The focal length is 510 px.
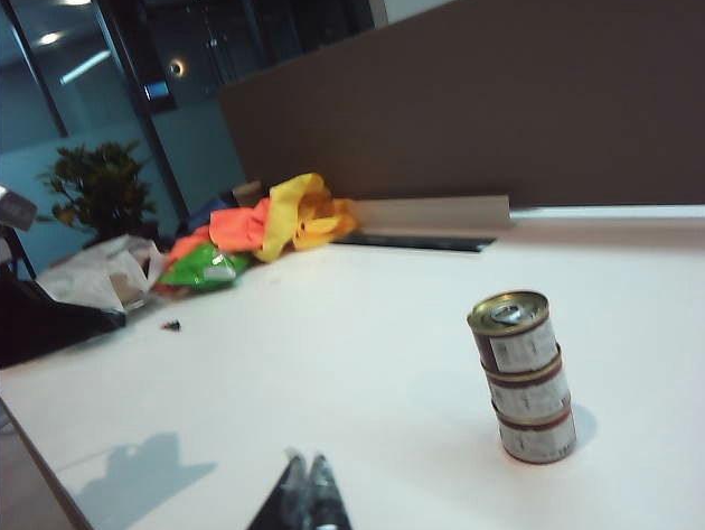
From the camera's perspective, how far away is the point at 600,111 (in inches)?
25.94

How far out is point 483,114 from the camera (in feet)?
2.544

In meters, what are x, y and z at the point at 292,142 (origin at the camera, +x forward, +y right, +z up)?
(1.128, -0.133, 0.270)

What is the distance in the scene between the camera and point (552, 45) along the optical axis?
66.4 cm

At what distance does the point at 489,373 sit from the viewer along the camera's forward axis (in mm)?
350

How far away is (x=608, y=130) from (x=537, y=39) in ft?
0.497

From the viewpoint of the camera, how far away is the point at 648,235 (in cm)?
64.2

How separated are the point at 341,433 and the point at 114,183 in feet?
2.593

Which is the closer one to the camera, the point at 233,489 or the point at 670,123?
the point at 233,489

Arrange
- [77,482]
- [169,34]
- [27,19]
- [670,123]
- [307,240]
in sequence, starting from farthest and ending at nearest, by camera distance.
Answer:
[169,34] > [27,19] > [307,240] > [670,123] > [77,482]

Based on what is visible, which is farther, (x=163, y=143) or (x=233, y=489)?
(x=163, y=143)

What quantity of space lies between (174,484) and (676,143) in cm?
66.6

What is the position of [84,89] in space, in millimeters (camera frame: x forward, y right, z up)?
(3469, -1809, 1187)

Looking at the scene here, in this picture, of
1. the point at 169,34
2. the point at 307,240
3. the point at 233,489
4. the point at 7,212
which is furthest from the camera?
the point at 169,34

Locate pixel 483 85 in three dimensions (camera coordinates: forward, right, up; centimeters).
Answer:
(75.3, 19.5, 26.6)

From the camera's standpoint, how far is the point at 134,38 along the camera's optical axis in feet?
11.898

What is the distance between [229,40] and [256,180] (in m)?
3.278

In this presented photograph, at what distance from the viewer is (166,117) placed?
378.6 cm

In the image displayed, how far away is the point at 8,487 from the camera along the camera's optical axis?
1.725 meters

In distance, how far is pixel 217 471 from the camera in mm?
445

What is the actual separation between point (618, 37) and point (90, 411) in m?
0.775

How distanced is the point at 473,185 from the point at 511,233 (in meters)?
0.115

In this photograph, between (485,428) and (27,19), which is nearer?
(485,428)
